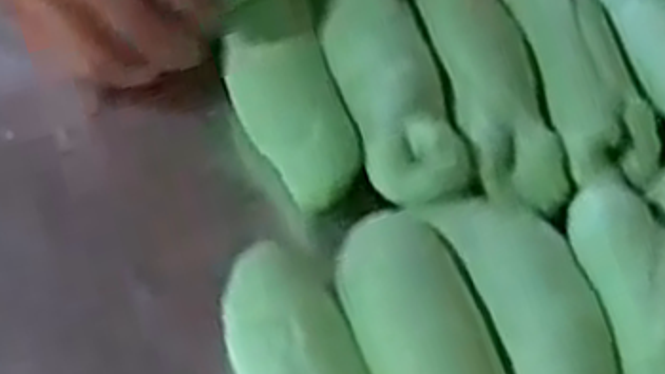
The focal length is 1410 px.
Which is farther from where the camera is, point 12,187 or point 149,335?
point 12,187

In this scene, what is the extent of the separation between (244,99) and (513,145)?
0.12 m

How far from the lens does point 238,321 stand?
0.54m

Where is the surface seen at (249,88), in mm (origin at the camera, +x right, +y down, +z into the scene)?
(-36, -44, 629)

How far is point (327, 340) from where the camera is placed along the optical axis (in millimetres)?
527

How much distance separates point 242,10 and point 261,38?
1.8 centimetres

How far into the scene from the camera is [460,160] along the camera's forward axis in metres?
0.58

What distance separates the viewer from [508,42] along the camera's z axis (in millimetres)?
626

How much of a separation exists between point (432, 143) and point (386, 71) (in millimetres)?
47

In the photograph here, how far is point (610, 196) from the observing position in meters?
0.57

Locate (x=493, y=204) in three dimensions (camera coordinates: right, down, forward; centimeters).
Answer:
(6.5, 0.7, 57.2)

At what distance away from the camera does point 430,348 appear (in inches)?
20.71

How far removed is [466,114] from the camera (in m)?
0.60

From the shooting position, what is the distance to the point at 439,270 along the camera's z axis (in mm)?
547

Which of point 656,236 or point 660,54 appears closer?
point 656,236

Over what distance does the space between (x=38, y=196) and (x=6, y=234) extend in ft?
0.07

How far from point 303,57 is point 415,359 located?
167 mm

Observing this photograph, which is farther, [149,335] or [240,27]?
[240,27]

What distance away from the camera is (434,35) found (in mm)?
632

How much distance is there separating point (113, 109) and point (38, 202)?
57 mm

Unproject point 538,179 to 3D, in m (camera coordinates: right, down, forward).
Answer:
(0.085, -0.003, 0.580)
